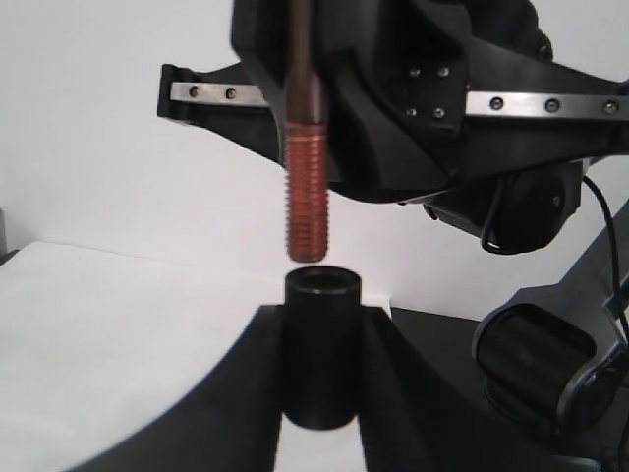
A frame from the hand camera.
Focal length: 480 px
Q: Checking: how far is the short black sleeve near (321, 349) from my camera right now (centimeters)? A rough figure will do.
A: 10
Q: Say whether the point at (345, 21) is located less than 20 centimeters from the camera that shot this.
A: yep
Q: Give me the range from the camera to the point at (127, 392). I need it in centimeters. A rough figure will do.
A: 49
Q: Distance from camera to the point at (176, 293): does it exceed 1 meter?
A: nope
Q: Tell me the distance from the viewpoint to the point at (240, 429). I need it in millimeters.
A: 68
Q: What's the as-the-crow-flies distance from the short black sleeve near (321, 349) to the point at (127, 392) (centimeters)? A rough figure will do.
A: 46
